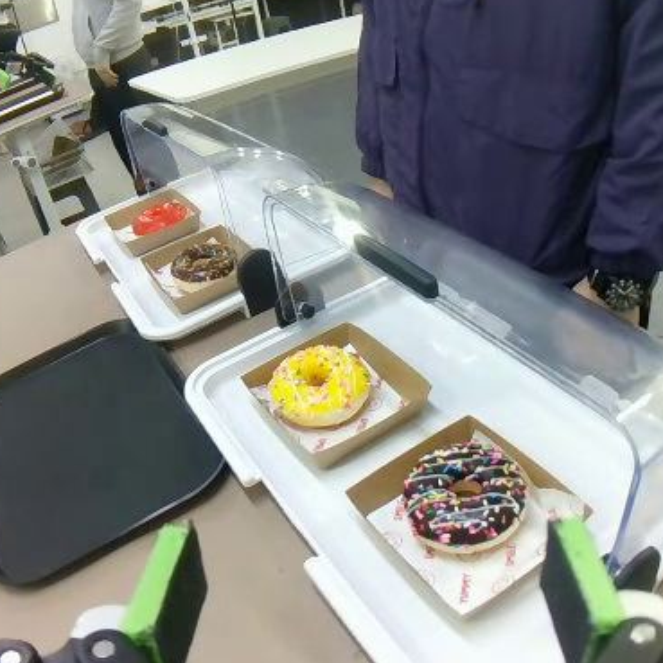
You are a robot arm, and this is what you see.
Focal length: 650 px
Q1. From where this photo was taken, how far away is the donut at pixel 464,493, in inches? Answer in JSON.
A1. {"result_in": 18.1}

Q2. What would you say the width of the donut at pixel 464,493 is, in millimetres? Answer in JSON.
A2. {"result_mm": 90}

